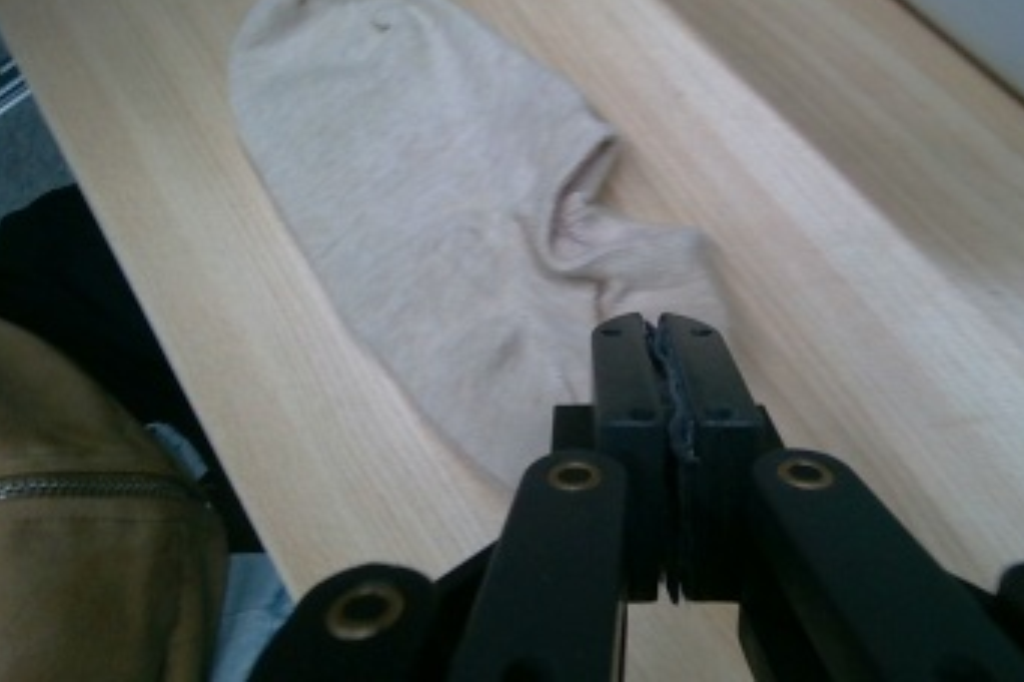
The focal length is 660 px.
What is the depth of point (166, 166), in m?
0.20
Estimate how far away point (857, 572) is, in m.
0.05
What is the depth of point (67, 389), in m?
0.24
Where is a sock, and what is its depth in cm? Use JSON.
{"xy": [427, 217], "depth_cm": 18.4}
